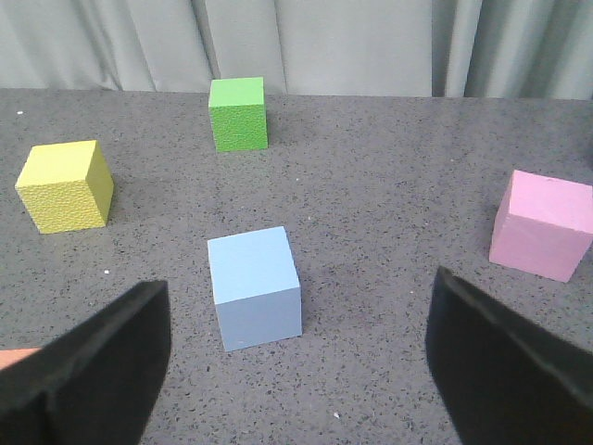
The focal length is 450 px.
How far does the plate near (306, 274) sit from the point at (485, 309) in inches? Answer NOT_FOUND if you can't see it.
NOT_FOUND

What's farther from the viewpoint: the point at (121, 315) or the yellow block? Answer NOT_FOUND if you can't see it.
The yellow block.

Could you work out the distance between the point at (155, 202) and the point at (6, 178) in inches?
7.1in.

